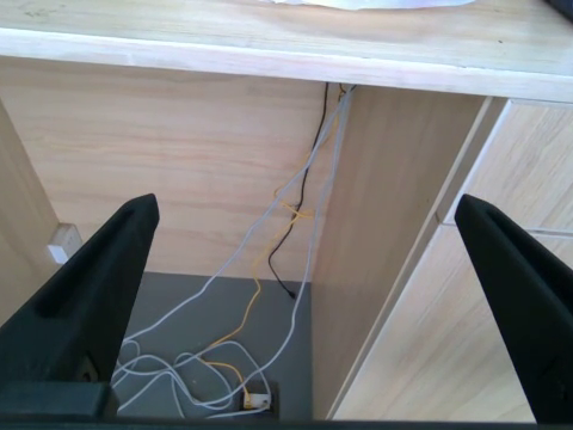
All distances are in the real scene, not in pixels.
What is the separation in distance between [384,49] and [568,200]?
23.0 centimetres

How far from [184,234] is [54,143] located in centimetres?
38.5

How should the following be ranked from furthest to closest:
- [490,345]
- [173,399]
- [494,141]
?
1. [173,399]
2. [490,345]
3. [494,141]

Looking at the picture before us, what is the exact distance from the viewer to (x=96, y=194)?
1.00 m

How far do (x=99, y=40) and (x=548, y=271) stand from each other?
0.990ft

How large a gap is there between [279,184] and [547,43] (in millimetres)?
682

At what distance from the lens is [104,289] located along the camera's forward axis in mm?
90

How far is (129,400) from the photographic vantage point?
3.227 ft

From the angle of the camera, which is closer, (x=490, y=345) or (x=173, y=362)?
(x=490, y=345)

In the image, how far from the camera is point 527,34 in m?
0.32

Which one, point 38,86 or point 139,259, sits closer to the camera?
point 139,259

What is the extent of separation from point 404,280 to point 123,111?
2.202ft

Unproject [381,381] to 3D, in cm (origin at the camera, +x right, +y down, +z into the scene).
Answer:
(15.0, 26.6, 63.3)

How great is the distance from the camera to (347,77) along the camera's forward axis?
296mm

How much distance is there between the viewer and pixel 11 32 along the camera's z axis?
28.2 cm

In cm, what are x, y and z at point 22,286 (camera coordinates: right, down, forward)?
(-62.8, 16.9, 93.0)

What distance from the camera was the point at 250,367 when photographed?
1047 millimetres

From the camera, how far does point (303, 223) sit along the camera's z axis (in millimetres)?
1036

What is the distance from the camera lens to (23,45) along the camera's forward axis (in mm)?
288

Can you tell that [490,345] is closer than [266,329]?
Yes

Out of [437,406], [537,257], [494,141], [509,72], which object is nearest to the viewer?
[537,257]

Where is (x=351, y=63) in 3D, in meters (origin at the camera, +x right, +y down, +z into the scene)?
(0.046, -0.108, 0.290)

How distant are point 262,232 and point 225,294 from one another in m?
0.24
